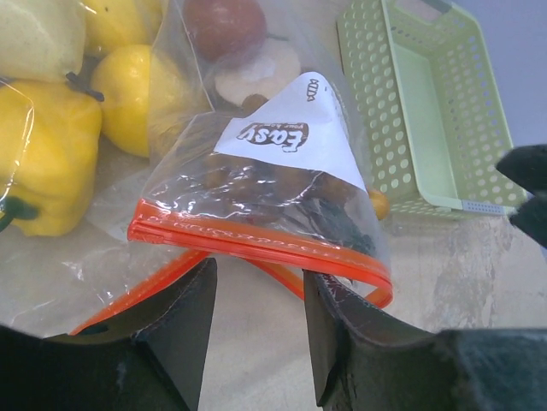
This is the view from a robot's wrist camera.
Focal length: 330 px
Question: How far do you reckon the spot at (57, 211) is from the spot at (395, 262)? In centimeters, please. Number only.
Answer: 32.7

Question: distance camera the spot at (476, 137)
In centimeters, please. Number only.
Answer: 45.5

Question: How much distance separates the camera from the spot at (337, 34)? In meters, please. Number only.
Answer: 0.434

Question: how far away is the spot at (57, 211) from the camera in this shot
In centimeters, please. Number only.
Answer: 18.7

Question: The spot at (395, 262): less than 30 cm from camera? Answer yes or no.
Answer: No.

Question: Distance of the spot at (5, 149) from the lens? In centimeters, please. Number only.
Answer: 16.6

